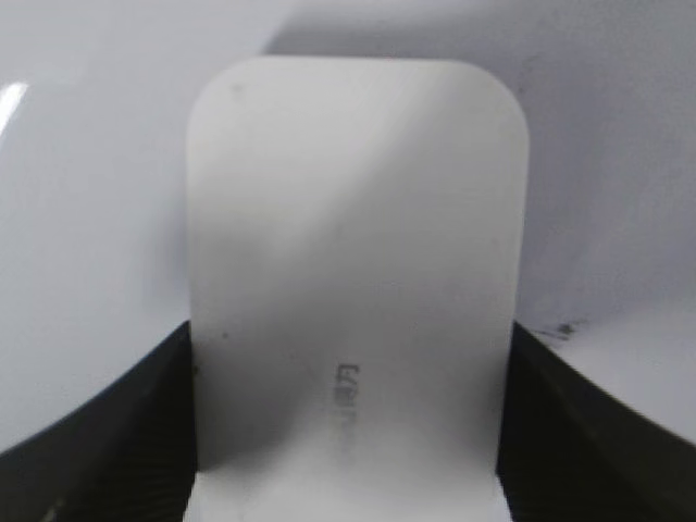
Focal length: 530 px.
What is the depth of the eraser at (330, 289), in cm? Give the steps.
Physical size ≈ 5.8 cm
Edges: (190, 289), (516, 289)
Apparent size = 516 − 190 = 326 px
Distance = focal length × physical size / apparent size = 530 × 5.8 / 326 = 9.4 cm
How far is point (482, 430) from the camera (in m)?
0.101
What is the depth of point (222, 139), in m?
0.090
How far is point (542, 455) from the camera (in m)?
0.088
